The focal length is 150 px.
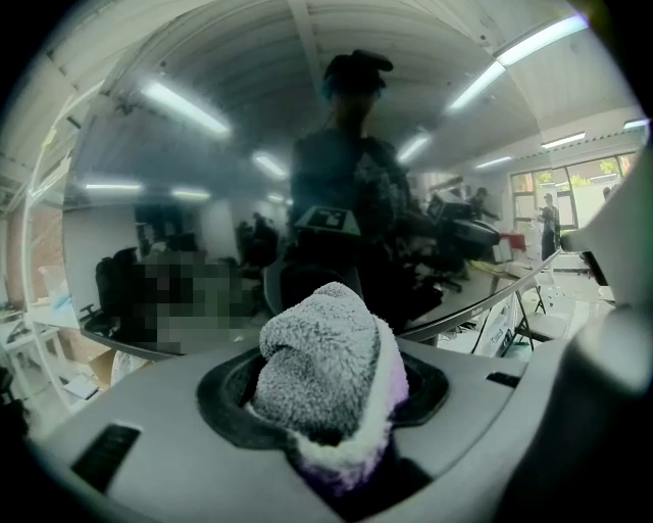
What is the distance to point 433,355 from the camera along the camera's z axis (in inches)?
2.43

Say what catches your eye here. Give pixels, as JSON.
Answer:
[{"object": "bunched grey cloth", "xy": [325, 358]}]

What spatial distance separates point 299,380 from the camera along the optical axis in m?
0.061
